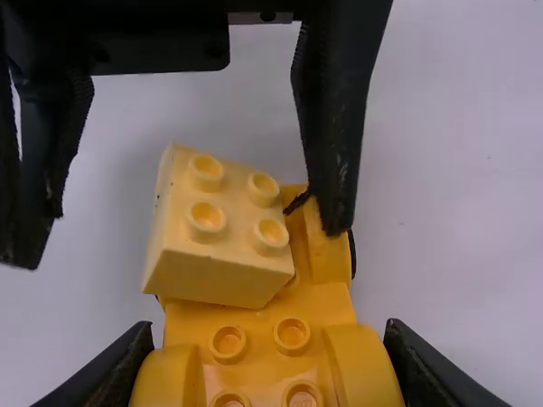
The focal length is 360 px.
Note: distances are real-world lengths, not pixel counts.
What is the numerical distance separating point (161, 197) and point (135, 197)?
78 mm

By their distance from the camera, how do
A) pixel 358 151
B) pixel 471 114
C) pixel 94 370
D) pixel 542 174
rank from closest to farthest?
pixel 94 370 → pixel 358 151 → pixel 542 174 → pixel 471 114

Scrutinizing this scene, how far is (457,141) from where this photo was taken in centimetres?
16.7

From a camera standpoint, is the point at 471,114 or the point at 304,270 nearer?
the point at 304,270

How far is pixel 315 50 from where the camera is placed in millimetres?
107

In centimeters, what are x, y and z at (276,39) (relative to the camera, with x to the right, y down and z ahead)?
(0.3, -12.0, 26.0)

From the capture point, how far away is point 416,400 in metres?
0.072

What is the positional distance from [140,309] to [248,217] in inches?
2.40

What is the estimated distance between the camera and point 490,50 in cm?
22.1

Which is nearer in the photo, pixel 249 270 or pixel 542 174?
pixel 249 270

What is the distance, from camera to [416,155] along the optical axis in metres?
0.163

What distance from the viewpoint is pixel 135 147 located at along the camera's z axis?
0.616ft

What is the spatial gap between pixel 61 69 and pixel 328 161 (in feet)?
0.285

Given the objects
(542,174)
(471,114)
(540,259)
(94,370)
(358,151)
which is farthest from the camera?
(471,114)

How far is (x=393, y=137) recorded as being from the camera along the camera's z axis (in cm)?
17.3

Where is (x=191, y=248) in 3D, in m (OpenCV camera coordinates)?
(-0.018, 0.010, 0.079)

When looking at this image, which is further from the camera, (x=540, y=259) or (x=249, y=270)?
(x=540, y=259)

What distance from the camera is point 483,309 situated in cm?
11.1

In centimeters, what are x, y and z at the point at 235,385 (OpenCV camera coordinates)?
(-0.8, 4.1, 7.9)

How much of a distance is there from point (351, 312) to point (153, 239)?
0.179ft

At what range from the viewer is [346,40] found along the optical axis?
83mm

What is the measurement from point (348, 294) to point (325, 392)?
0.090 feet
